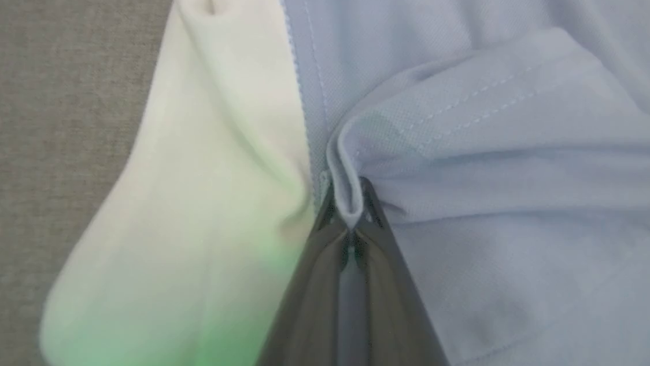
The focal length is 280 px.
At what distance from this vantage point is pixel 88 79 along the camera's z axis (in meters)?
0.092

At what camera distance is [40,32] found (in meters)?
0.094

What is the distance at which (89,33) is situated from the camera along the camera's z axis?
9.3cm

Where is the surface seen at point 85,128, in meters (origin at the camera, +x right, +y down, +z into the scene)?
(-0.077, -0.017, 0.091)

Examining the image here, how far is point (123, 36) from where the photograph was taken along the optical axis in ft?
0.307

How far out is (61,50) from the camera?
0.304 ft

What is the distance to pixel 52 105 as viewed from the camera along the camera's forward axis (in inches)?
3.59

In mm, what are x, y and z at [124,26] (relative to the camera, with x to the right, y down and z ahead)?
(-68, -53, 94)

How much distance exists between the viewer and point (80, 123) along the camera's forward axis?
0.299ft

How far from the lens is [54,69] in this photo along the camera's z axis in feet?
0.303

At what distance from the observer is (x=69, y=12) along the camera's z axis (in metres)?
0.094
